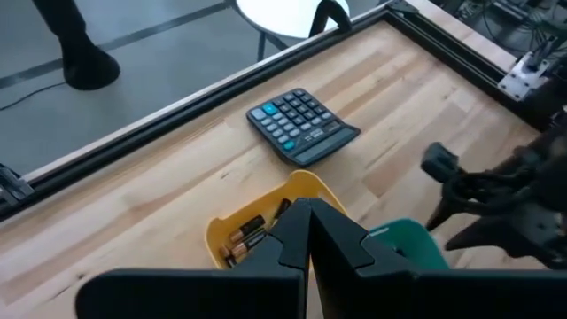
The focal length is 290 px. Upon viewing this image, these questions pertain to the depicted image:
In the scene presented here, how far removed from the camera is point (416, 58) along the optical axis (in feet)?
2.018

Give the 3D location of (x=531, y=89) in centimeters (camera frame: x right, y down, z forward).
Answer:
(49.7, -14.6, 57.4)

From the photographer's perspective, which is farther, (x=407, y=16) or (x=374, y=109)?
(x=407, y=16)

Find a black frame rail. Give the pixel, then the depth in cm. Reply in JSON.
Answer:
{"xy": [178, 116], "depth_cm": 43.2}

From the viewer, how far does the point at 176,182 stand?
39.0cm

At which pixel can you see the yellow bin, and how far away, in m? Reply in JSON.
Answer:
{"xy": [244, 232], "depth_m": 0.356}

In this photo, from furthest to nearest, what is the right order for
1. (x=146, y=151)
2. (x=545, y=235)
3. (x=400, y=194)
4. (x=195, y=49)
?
(x=195, y=49)
(x=400, y=194)
(x=146, y=151)
(x=545, y=235)

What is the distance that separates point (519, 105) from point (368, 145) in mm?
348

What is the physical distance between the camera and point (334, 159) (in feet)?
1.478

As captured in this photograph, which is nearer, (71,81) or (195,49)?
(71,81)

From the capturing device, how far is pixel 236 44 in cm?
184.4

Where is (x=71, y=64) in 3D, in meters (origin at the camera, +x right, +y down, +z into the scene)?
(-1.070, -0.489, 1.417)

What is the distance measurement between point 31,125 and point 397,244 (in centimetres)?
167.8

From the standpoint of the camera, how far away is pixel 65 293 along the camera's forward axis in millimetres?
307

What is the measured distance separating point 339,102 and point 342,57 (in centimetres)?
12.5

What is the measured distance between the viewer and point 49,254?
0.324 m

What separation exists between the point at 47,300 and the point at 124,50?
173.5 centimetres

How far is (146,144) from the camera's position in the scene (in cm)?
41.3

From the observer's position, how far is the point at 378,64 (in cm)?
58.5
